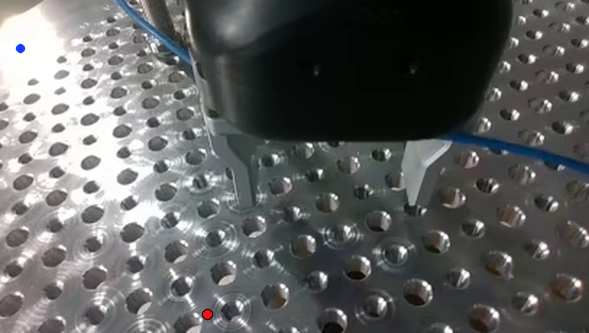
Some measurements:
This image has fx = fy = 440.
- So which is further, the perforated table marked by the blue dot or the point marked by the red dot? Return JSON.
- {"estimate": "perforated table marked by the blue dot"}
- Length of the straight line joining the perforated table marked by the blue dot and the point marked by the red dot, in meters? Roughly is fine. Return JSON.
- {"estimate_m": 0.20}
